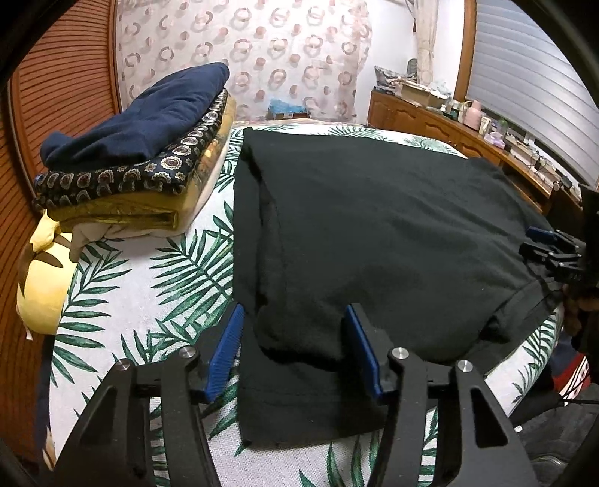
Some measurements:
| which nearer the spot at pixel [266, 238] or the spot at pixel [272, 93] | the spot at pixel [266, 238] |
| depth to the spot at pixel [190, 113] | 18.9 cm |
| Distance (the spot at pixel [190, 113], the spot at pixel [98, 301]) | 19.3 cm |
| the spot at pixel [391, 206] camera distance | 19.9 cm |
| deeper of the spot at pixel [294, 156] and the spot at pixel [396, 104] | the spot at pixel [396, 104] |
